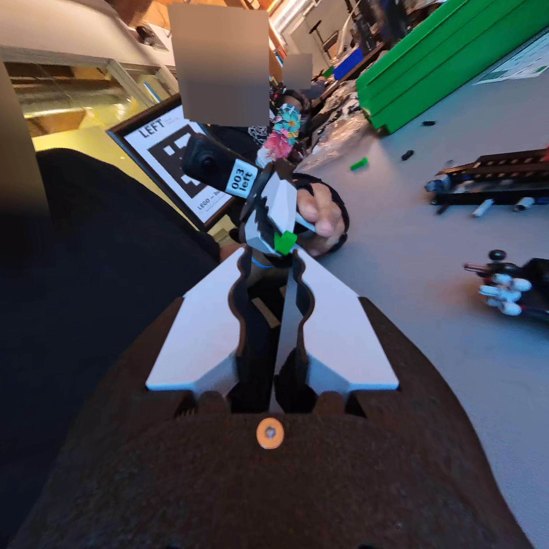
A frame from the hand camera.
**Question:** what depth is the green beam located at 285,241 at
**Answer:** The camera sees the green beam located at 285,241 at a depth of 14.5 cm.

**Question:** What is the depth separation between the white-and-black assembly located at 511,288 and the green bin located at 445,65, the farther of the two?
**Answer:** The extra depth of the green bin located at 445,65 over the white-and-black assembly located at 511,288 is 26.0 cm.

**Question:** Please report the distance between the lens and the long black assembly located at 490,184.
**Answer:** The long black assembly located at 490,184 sits 20.5 cm from the camera.

